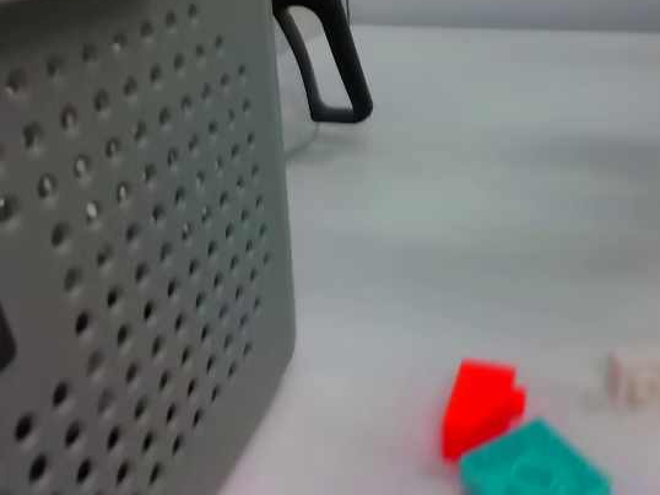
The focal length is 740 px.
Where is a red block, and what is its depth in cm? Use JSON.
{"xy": [486, 402], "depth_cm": 24.3}
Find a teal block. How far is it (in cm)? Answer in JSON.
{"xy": [533, 461], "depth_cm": 22.4}
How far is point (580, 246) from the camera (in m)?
0.362
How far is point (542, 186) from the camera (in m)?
0.424
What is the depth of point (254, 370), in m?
0.240
